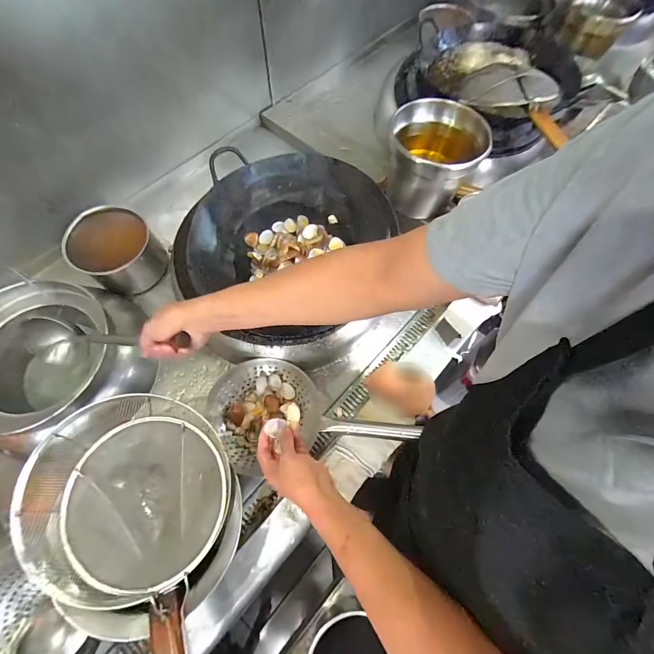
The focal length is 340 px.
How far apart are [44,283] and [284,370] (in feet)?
1.793

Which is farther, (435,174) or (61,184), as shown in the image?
(61,184)

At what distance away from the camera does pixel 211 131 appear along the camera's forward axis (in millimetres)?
1208

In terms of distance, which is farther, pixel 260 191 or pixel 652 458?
pixel 260 191

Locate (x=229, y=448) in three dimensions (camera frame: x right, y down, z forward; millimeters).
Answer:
(-197, 245, 681)

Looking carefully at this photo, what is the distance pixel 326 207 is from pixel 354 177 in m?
0.099

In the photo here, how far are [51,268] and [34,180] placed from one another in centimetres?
37.2

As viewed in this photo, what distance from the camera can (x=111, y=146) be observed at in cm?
113.2

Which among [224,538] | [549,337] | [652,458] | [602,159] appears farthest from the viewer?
[224,538]

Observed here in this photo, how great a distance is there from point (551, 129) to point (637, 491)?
1.191 meters

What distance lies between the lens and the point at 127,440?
561 mm

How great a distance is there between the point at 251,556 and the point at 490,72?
1.317 meters

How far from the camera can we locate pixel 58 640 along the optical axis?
52.7 cm

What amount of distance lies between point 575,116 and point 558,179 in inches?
52.99

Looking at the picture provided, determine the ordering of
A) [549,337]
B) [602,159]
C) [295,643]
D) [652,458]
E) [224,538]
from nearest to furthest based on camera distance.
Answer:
[652,458] < [602,159] < [549,337] < [224,538] < [295,643]

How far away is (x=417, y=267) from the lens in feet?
1.130

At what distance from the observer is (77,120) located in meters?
1.029

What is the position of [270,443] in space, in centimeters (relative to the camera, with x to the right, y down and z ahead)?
(-9.4, 19.5, 56.6)

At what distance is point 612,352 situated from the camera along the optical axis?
0.206m

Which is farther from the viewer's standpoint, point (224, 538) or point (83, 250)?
point (83, 250)

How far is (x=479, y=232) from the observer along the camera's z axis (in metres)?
0.282

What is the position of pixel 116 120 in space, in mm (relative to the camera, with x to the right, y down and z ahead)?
(-674, -661, 1081)

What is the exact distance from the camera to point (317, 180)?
812mm
